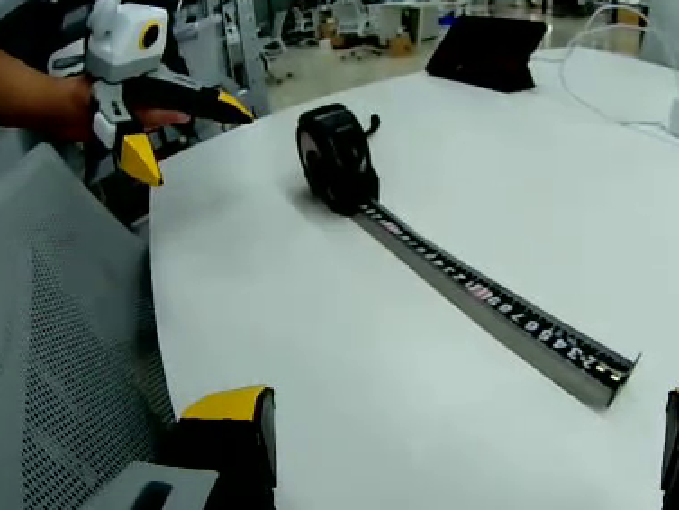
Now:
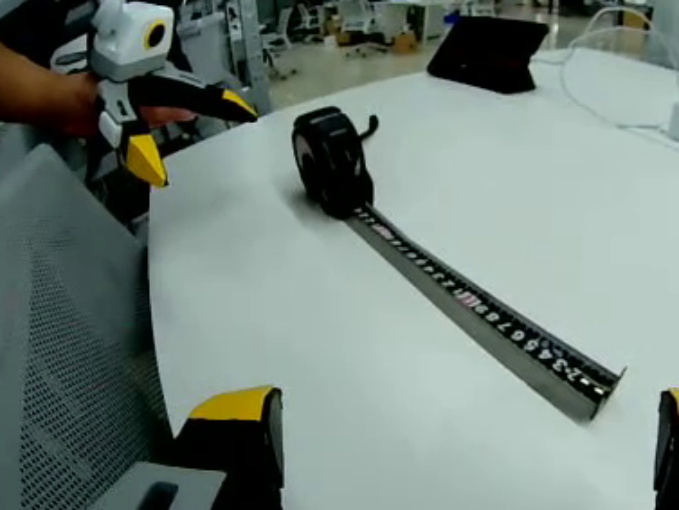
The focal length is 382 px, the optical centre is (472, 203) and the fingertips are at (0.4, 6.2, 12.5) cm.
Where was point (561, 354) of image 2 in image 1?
[575, 342]
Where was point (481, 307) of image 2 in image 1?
[494, 298]
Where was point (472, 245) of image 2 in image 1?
[480, 239]
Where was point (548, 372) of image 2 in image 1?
[563, 360]
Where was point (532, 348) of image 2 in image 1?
[546, 338]
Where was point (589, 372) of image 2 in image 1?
[604, 359]
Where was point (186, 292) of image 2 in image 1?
[187, 293]
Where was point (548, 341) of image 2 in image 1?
[562, 330]
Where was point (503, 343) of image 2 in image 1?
[517, 333]
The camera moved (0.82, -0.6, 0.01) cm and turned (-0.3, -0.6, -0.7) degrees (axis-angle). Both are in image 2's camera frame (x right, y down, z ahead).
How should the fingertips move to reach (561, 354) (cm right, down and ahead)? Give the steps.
Match in image 1: (575, 342)
Lens distortion: too large to triangulate
Depth by eye ≈ 18.8 cm
Right of the camera ≈ 4.7 cm
Down from the camera ≈ 8.0 cm
Offset = (right, down, depth) - fingertips = (4.7, 8.0, 18.8) - (0.4, 6.2, 12.5) = (4.3, 1.8, 6.3) cm
Between the fingers? no
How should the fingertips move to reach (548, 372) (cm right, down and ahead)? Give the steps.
Match in image 1: (563, 360)
Lens distortion: too large to triangulate
Depth by eye ≈ 17.9 cm
Right of the camera ≈ 3.9 cm
Down from the camera ≈ 8.6 cm
Offset = (right, down, depth) - fingertips = (3.9, 8.6, 17.9) - (0.4, 6.2, 12.5) = (3.5, 2.4, 5.4) cm
Between the fingers? no
